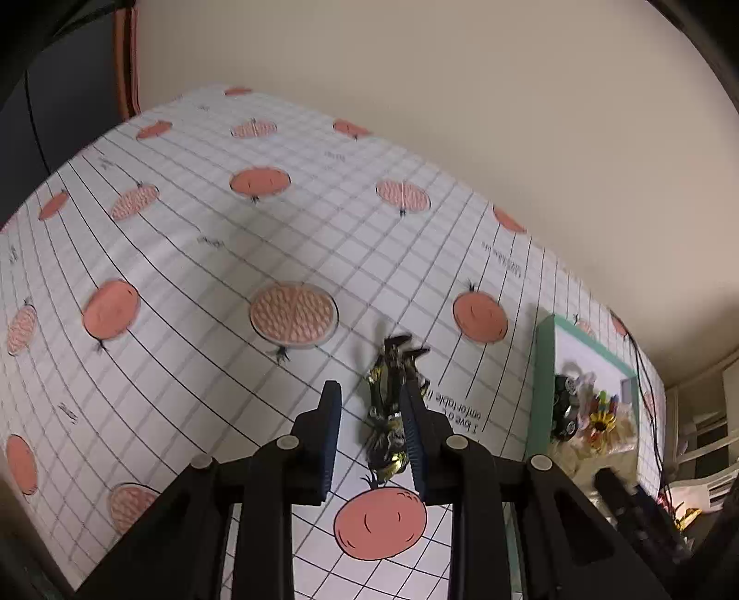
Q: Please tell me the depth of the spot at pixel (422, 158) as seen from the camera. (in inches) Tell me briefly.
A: The z-distance from the camera to the spot at pixel (422, 158) is 15.6 inches.
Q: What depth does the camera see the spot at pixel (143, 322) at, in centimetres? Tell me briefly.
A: The camera is separated from the spot at pixel (143, 322) by 18.3 centimetres.
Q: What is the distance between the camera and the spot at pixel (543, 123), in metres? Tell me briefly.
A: The spot at pixel (543, 123) is at a depth of 0.292 metres.
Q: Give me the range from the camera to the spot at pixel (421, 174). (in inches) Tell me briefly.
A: The range from the camera to the spot at pixel (421, 174) is 14.6 inches.
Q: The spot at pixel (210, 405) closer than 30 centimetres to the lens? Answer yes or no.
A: yes
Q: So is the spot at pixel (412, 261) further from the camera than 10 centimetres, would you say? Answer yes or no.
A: yes
